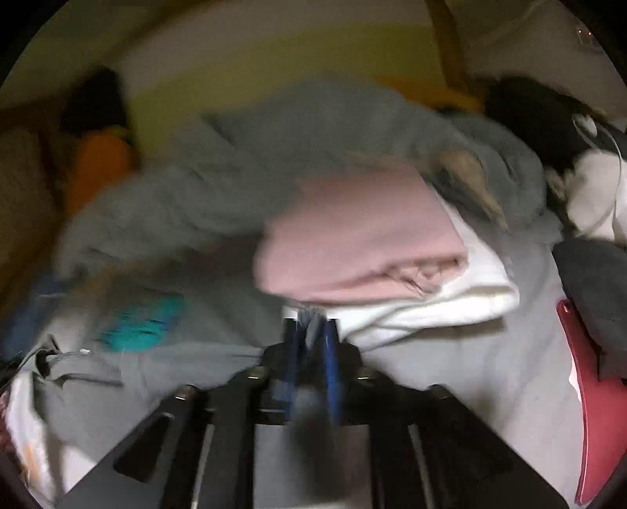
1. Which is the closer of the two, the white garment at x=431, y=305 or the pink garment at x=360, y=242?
The white garment
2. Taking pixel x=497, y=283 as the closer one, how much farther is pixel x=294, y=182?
11.6 inches
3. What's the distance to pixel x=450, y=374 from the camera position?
6.5 inches
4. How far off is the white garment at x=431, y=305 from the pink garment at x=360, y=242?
3.1 inches
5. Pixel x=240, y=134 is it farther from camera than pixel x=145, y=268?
Yes
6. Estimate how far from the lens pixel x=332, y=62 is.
27.9 inches
